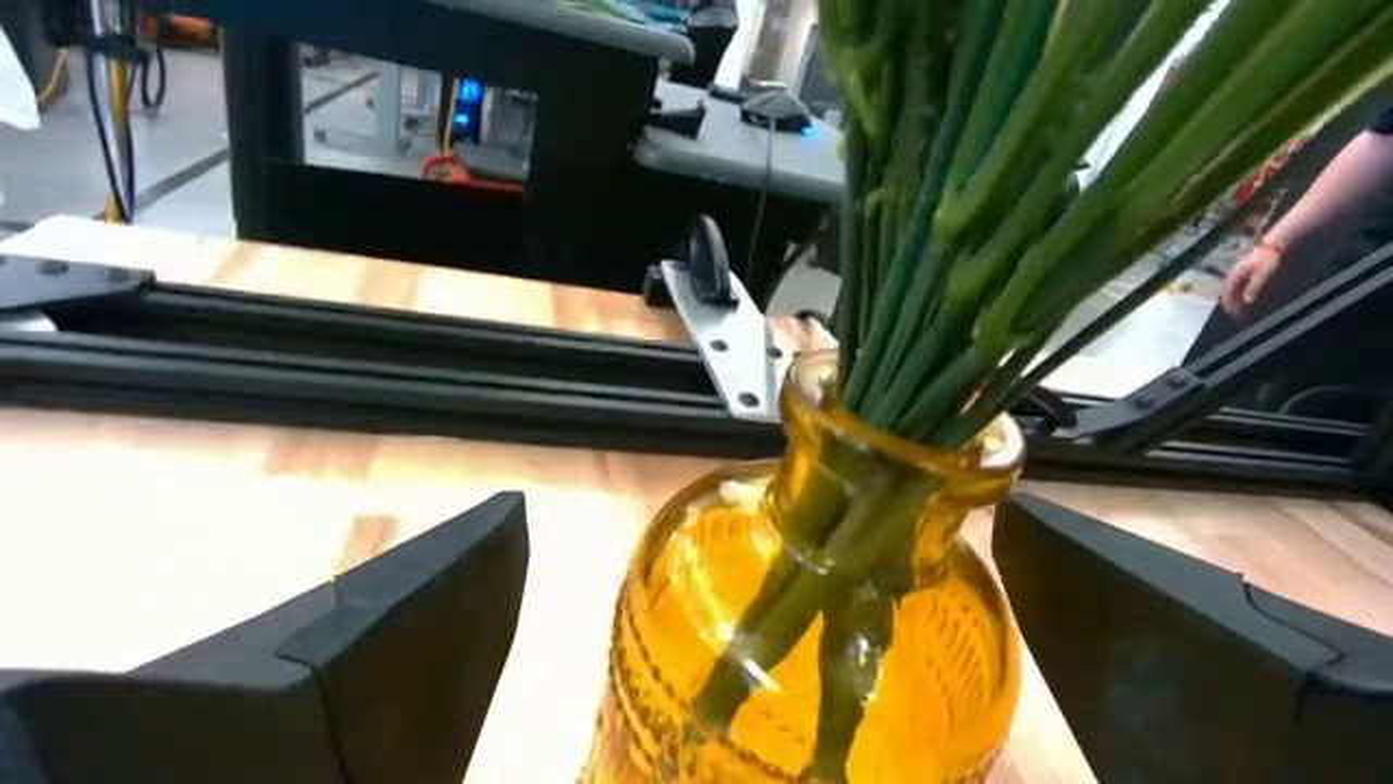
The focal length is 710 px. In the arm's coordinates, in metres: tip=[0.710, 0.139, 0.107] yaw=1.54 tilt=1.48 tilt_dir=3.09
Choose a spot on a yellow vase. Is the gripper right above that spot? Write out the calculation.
Yellow vase: at (817, 634)
Spot straight below the gripper: below the picture
Offset right in the picture ~ 0.003 m
Offset up in the picture ~ -0.027 m (measured parallel to the ground, though from here the point appears above the landing spot)
Picture right, in the arm's axes = (cos(yaw), sin(yaw)) = (cos(1.54), sin(1.54)) = (0.031, 1.000)
Picture up, in the arm's axes = (-sin(yaw), cos(yaw)) = (-1.000, 0.031)
Move = offset right * picture right + offset up * picture up = 0.003 * (0.031, 1.000) + (-0.027) * (-1.000, 0.031) = (0.027, 0.002) m
Goal = tip + move = (0.710, 0.139) + (0.027, 0.002) = (0.737, 0.141) m
Length of the move = sqrt(0.027**2 + 0.002**2) = 0.027 m
Lined up (within 0.02 m)? 0.027 >= 0.02, so no
